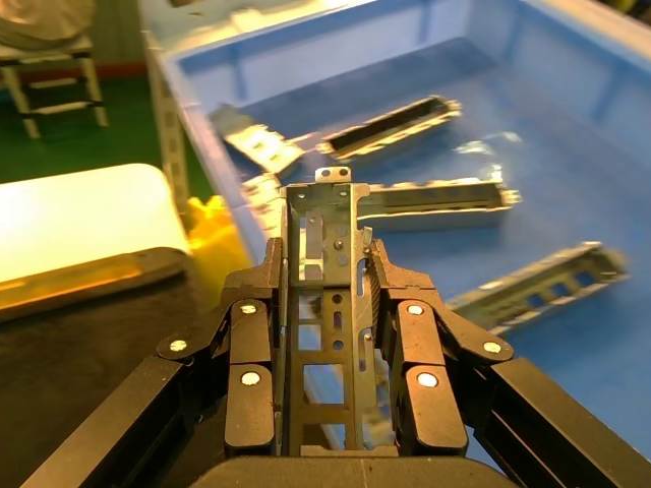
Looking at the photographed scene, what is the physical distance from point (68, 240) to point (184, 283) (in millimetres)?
199

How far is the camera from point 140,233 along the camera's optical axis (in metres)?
0.678

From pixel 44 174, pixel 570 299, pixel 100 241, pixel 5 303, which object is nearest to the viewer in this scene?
pixel 570 299

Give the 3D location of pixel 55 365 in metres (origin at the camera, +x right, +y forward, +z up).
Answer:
(-0.317, 0.500, -0.143)

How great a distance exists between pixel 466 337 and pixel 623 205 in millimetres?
332

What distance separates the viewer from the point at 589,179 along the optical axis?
1.232 ft

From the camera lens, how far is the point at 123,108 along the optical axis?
7.189ft

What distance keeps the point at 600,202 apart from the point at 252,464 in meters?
0.382

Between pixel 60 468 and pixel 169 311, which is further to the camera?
pixel 169 311

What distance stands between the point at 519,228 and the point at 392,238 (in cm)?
9.9

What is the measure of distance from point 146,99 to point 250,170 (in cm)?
219.3

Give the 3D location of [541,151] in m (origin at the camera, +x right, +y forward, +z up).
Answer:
(0.187, 0.395, 0.080)

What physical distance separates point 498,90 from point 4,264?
0.659 metres

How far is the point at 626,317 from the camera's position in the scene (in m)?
0.305

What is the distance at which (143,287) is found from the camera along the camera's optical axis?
1.940 feet

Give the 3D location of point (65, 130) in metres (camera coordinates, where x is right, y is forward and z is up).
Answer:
(-1.217, 2.007, 0.531)

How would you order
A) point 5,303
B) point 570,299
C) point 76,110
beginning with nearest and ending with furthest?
point 570,299 → point 5,303 → point 76,110

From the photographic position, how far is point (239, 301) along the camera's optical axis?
112 millimetres

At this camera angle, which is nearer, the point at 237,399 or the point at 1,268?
the point at 237,399

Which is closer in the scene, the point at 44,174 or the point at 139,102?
the point at 44,174

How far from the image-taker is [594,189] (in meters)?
0.370

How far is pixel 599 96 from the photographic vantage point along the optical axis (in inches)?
15.78

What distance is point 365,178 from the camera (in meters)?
0.382
